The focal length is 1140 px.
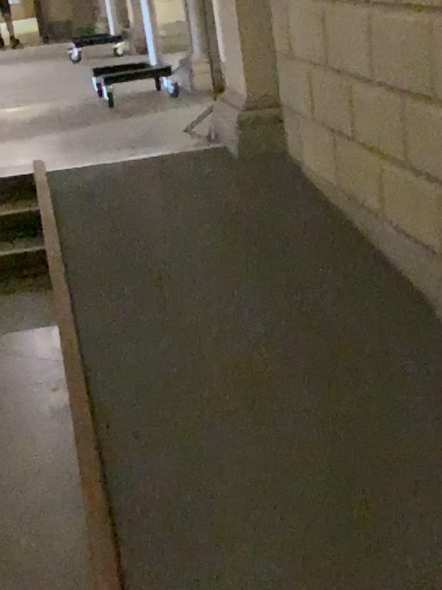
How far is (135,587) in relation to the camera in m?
2.64

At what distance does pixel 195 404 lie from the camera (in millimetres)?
3437

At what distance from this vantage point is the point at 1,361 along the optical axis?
14.7 ft

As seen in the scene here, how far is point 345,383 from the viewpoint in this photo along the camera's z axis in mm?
3471

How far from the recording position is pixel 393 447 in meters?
3.09

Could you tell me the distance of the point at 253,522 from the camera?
2.84 m

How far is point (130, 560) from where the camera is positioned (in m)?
2.74

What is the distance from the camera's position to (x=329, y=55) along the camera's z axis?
4.73 meters
